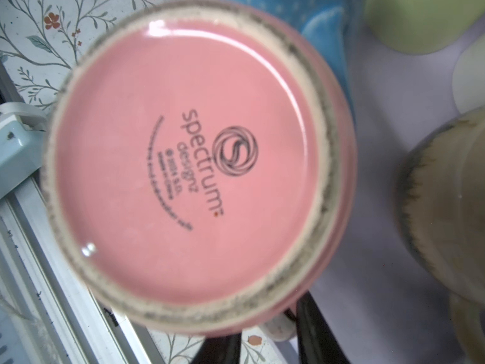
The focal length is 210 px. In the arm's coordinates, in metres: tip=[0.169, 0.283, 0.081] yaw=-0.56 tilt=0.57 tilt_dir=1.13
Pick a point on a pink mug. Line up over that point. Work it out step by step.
Pink mug: pixel (199, 171)
Going straight down, the gripper lands at: (275, 259)
Gap right in the picture ~ -0.014 m
Gap up in the picture ~ 0.048 m
Picture right, in the arm's axes = (cos(yaw), sin(yaw)) = (cos(-0.56), sin(-0.56)) = (0.847, -0.531)
Picture up, in the arm's axes = (-sin(yaw), cos(yaw)) = (0.531, 0.847)
Move = gap right * picture right + gap up * picture up = -0.014 * (0.847, -0.531) + 0.048 * (0.531, 0.847) = (0.014, 0.048) m
Goal = tip + move = (0.169, 0.283) + (0.014, 0.048) = (0.183, 0.331) m
Length of the move = sqrt(0.014**2 + 0.048**2) = 0.050 m
Lined up to begin with (within 0.02 m)? 0.050 >= 0.02, so no
